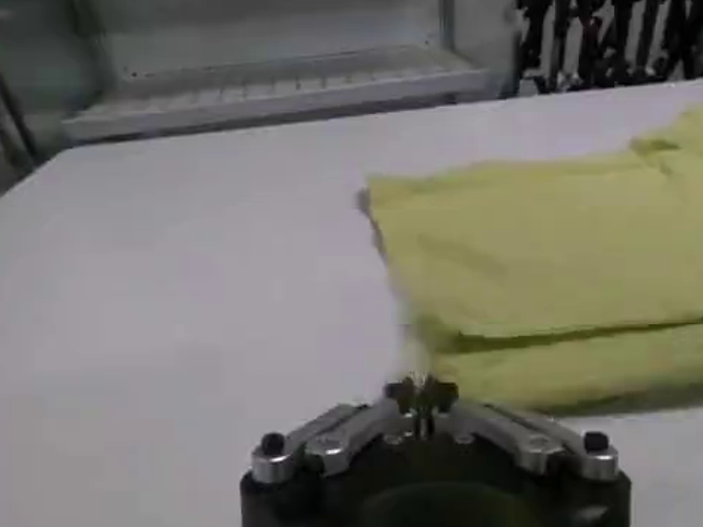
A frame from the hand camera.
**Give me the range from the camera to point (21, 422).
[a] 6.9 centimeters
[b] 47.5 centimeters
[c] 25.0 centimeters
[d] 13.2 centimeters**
[c] 25.0 centimeters

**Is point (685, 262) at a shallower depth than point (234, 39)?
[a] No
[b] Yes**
[b] Yes

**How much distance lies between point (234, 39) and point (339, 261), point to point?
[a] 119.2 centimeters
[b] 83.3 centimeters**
[a] 119.2 centimeters

